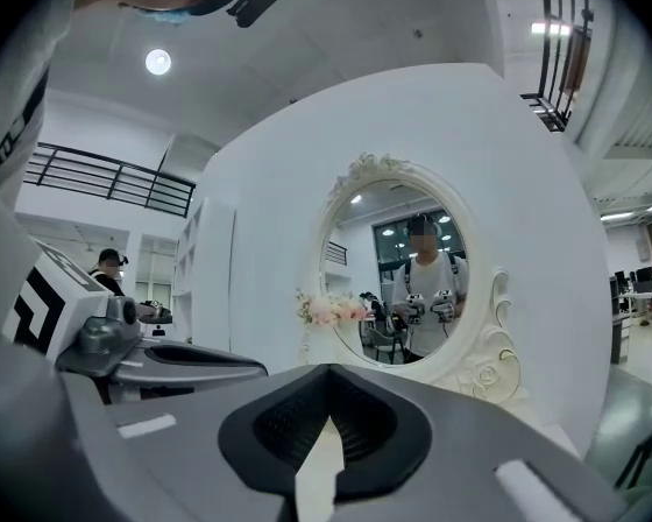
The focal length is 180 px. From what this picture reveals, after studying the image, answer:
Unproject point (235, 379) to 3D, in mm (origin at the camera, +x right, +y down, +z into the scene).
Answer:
(-59, 75, 92)

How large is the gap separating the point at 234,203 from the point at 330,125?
0.94 meters

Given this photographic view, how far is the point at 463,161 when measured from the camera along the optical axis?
377mm

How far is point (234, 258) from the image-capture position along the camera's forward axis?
1.12 meters

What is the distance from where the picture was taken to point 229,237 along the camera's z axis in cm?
119.0

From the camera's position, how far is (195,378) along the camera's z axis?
7.4 cm

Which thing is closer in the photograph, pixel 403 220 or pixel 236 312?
pixel 403 220

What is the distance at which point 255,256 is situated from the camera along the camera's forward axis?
95.5 cm

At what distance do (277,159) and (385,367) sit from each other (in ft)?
3.88

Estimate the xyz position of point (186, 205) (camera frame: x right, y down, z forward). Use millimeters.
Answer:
(-2878, -1190, 3070)

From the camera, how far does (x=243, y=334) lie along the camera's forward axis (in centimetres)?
92.2

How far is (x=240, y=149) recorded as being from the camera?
1.55 metres

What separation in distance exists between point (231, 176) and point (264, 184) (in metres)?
0.79

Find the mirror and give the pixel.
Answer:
(405, 279)

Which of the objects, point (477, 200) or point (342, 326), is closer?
point (477, 200)

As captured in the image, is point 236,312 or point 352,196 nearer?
point 352,196

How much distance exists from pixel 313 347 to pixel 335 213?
0.45 meters

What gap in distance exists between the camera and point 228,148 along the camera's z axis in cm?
188.0
